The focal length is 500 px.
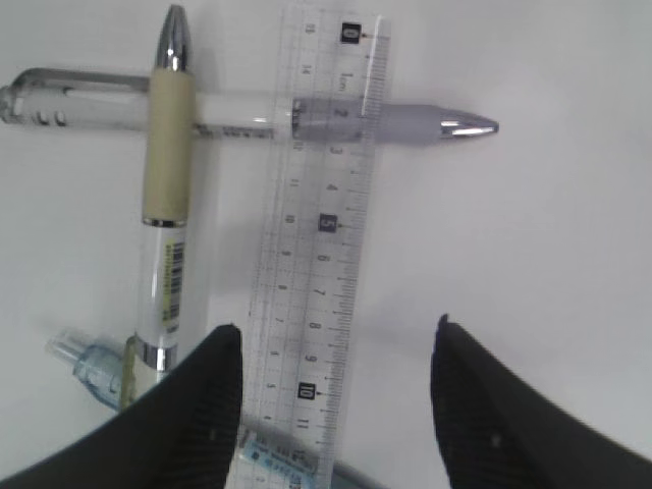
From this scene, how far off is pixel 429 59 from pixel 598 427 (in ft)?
0.395

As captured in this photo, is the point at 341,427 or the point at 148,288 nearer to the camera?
the point at 148,288

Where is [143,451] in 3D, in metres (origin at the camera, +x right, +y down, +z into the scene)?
(-0.025, 0.031, 0.069)

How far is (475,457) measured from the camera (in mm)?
91

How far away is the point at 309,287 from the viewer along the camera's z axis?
14.9cm

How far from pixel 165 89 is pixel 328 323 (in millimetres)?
79

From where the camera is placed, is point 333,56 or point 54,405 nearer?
point 333,56

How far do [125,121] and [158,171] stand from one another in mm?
25

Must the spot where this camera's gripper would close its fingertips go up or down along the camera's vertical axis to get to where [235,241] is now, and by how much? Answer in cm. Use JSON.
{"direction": "up", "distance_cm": 2.8}

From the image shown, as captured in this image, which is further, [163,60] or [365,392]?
[365,392]

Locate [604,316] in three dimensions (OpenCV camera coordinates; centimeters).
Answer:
(8.1, 2.6, 14.7)

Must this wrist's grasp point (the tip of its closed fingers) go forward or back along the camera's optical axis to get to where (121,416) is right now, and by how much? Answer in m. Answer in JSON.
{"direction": "back", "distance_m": 0.041}

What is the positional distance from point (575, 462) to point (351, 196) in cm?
8.8

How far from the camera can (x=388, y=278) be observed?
14.9 cm

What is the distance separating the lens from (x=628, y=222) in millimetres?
143

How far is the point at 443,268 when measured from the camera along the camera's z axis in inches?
5.82

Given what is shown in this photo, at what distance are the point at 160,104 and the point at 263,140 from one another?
3.0cm

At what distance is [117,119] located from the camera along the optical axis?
0.142 metres

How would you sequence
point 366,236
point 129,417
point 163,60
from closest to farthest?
point 129,417
point 163,60
point 366,236

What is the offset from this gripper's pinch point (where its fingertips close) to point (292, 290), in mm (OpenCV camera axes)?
(-12, -13, 29)

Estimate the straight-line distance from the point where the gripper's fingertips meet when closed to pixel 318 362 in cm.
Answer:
3.1

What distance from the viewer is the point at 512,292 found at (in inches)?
5.82

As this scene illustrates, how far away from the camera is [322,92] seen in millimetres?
136

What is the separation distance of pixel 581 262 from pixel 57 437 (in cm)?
17.2

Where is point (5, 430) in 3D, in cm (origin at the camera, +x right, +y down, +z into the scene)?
(-10.5, 6.6, 16.5)

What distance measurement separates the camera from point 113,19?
0.142 m

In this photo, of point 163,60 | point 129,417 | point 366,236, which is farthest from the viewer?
point 366,236
